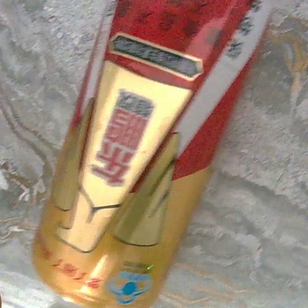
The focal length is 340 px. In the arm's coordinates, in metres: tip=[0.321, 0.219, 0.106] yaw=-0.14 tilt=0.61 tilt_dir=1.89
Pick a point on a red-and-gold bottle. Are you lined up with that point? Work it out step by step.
Red-and-gold bottle: pixel (143, 144)
Where the gripper would land if lowered straight down: (213, 241)
Error right in the image ≈ -0.013 m
Error up in the image ≈ 0.044 m
Image right, in the arm's axes = (cos(yaw), sin(yaw)) = (cos(-0.14), sin(-0.14)) = (0.990, -0.140)
Image up, in the arm's axes = (-sin(yaw), cos(yaw)) = (0.140, 0.990)
Move = error right × image right + error up × image up = -0.013 × (0.990, -0.140) + 0.044 × (0.140, 0.990) = (-0.007, 0.045) m
Goal = tip + move = (0.321, 0.219) + (-0.007, 0.045) = (0.314, 0.264) m
Length of the move = √((-0.007)² + 0.045²) = 0.046 m
Lined up (within 0.02 m)? 0.046 ≥ 0.02, so no
